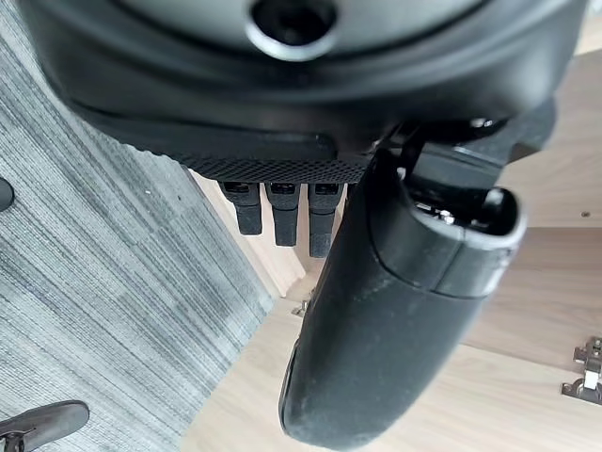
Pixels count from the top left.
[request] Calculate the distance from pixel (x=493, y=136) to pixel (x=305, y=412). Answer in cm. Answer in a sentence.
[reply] The straight-line distance between pixel (x=493, y=136) and pixel (x=305, y=412) is 8.1 cm.
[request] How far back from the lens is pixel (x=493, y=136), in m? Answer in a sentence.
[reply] The z-distance from the camera to pixel (x=493, y=136) is 0.052 m.
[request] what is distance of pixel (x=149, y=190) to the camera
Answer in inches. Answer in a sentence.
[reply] Pixel (x=149, y=190) lies at roughly 23.8 in from the camera.
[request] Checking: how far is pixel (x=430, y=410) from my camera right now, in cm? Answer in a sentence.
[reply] Seen from the camera, pixel (x=430, y=410) lies at a depth of 44.3 cm.
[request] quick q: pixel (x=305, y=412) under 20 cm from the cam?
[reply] Yes
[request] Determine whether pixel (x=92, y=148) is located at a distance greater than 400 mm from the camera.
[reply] Yes
